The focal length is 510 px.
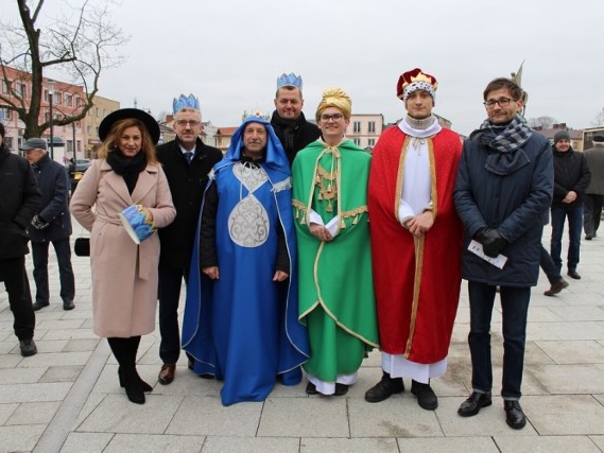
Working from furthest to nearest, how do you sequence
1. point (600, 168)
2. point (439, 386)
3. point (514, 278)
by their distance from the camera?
point (600, 168)
point (439, 386)
point (514, 278)

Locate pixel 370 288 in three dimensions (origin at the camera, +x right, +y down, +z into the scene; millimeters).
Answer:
(458, 409, 3373)

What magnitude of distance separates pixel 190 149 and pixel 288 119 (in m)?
0.92

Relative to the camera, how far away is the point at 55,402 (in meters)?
3.37

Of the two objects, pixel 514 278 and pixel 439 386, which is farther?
pixel 439 386

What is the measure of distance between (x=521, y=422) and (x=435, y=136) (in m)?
1.78

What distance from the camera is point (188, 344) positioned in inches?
143

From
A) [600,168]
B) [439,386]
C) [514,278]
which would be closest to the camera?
[514,278]

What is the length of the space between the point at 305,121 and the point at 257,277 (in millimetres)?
1587

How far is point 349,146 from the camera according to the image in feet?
11.1

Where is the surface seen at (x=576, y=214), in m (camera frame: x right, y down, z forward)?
(3.48, -0.15, 6.47)

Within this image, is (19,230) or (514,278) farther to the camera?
(19,230)

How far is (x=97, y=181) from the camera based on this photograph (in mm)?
3224

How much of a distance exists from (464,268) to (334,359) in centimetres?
102

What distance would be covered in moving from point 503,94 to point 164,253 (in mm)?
2419

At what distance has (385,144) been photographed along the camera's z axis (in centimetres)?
327

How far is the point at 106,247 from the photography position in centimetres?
315

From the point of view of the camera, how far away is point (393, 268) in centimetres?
322

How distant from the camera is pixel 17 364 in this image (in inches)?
159

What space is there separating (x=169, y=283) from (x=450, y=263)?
1.97 metres

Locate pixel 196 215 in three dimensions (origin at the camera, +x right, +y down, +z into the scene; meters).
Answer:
(-0.74, -0.07, 3.56)

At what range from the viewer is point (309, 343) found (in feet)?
11.5

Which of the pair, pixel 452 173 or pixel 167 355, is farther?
pixel 167 355
